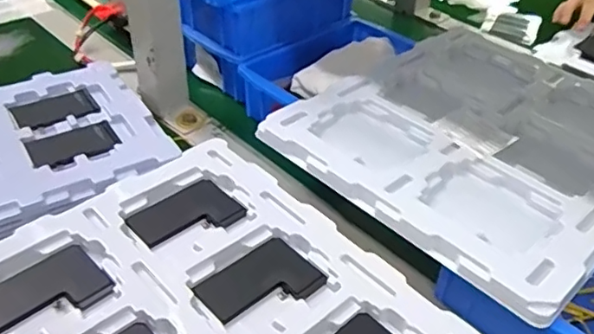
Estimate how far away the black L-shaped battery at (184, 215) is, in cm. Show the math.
Opposite edges: (142, 240), (229, 196)
True size ≈ 8.0 cm
Apparent size = sqrt((229 - 142)^2 + (240 - 196)^2) = 97 px
Focal length ≈ 560 px
Depth = focal length * true size / apparent size = 560 * 8.0 / 97 = 46.2 cm
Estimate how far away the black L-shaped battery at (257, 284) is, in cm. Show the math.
Opposite edges: (213, 314), (304, 258)
True size ≈ 7.7 cm
Apparent size = sqrt((304 - 213)^2 + (314 - 258)^2) = 107 px
Depth = focal length * true size / apparent size = 560 * 7.7 / 107 = 40.3 cm
